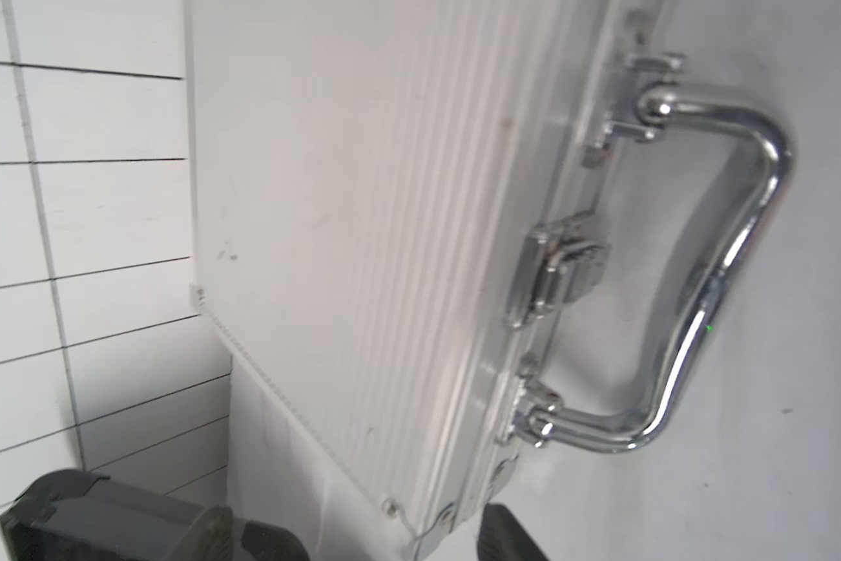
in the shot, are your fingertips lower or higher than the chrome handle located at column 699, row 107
lower
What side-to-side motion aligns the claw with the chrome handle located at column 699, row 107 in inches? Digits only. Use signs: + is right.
3.3
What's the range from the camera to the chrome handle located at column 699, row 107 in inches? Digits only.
4.3
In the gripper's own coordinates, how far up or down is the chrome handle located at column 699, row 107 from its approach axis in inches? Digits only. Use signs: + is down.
-2.9
